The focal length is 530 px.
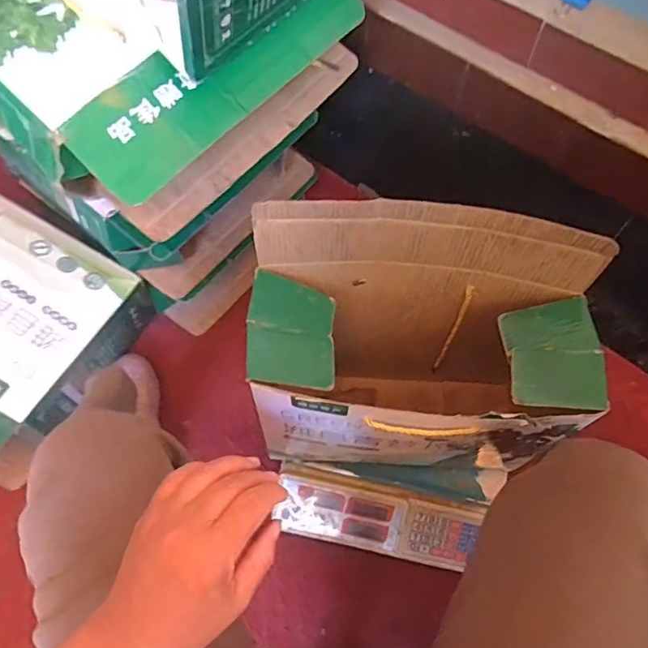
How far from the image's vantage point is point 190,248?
0.856 meters

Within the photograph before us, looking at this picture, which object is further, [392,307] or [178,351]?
[178,351]

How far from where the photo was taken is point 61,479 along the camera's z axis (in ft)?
1.288

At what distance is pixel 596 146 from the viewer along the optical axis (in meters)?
0.634

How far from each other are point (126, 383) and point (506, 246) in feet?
1.447

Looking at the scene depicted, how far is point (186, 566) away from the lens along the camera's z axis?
0.280 metres

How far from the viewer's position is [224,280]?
92.2cm

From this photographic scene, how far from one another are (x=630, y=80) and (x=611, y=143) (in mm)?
61

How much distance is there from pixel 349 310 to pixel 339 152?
0.446 m

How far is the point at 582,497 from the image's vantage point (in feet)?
1.275

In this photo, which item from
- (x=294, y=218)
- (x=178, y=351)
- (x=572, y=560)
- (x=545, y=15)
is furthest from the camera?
(x=178, y=351)

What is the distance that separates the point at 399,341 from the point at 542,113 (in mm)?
318

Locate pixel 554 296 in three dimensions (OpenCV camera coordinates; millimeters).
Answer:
(247, -26, 563)

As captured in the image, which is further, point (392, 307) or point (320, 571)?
point (320, 571)

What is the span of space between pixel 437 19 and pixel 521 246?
0.334m

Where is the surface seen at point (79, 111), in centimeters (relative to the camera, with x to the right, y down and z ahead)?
(-22.0, -18.8, 51.9)

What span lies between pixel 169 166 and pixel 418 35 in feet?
1.162

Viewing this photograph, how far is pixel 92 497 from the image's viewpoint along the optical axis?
1.275 ft

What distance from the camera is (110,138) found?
522 millimetres

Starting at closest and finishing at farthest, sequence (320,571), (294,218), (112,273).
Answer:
(294,218), (320,571), (112,273)

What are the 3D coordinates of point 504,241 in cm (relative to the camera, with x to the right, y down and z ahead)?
(17.5, -7.6, 51.7)

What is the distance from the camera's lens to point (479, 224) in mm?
505

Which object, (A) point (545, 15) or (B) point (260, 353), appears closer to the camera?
(B) point (260, 353)
